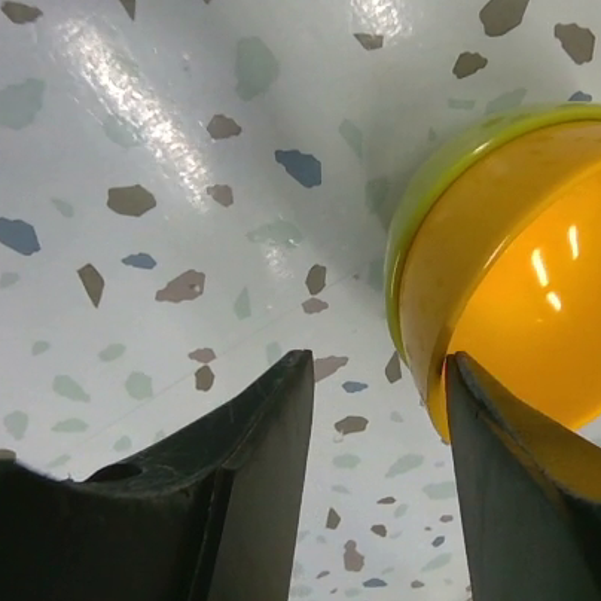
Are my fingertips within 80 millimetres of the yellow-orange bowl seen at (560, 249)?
No.
